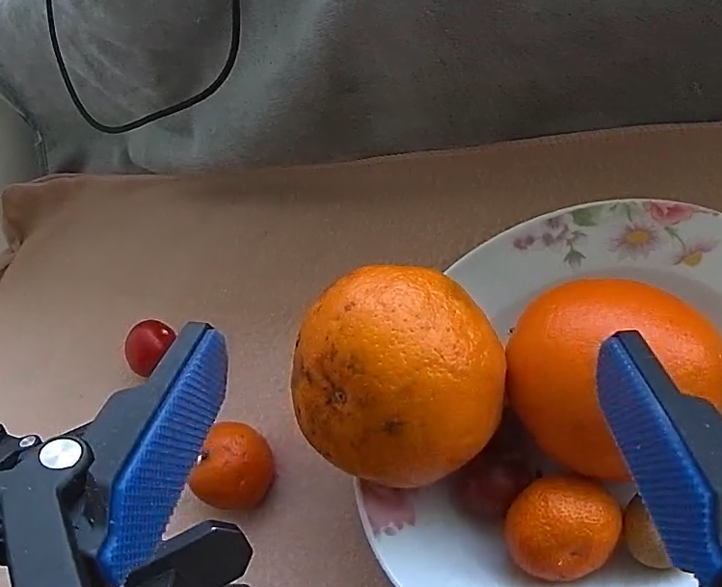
Prompt: need distance the surface at (672, 78) to the surface at (102, 15)
(A) 57.4 centimetres
(B) 30.4 centimetres
Response: B

Prompt: For this image, determine the depth of the surface at (572, 322).
(A) 16.7 centimetres
(B) 31.2 centimetres
(C) 58.1 centimetres
(D) 108.2 centimetres
Response: A

Prompt: Camera-to-surface at (481, 437) range?
(A) 25.7 centimetres
(B) 17.0 centimetres
Response: B

Prompt: Distance between the surface at (62, 397) and the surface at (572, 322) please
(A) 32.1 centimetres
(B) 56.4 centimetres
Response: A

Prompt: I'm trying to figure out how much farther back the surface at (62, 397) is than the surface at (657, 146). Any idea?
(A) 5.9 centimetres
(B) 31.9 centimetres
(C) 18.1 centimetres
(D) 10.3 centimetres
Response: D

